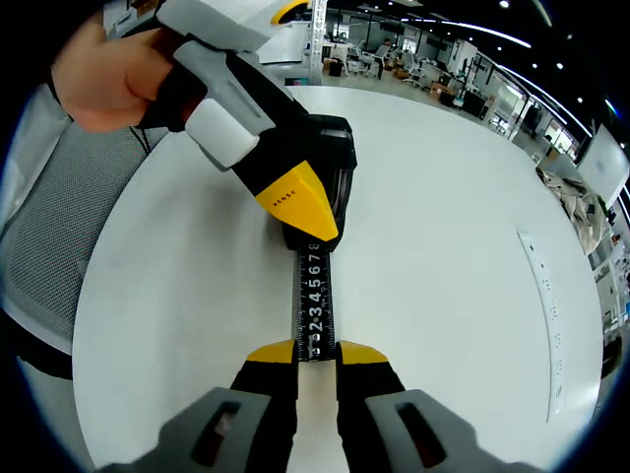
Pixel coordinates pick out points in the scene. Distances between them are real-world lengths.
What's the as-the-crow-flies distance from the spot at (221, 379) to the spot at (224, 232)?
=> Looks like 0.120 metres.
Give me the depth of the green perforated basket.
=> I can't find the green perforated basket in this picture.
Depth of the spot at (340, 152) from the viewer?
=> 0.111 metres from the camera.
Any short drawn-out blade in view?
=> yes
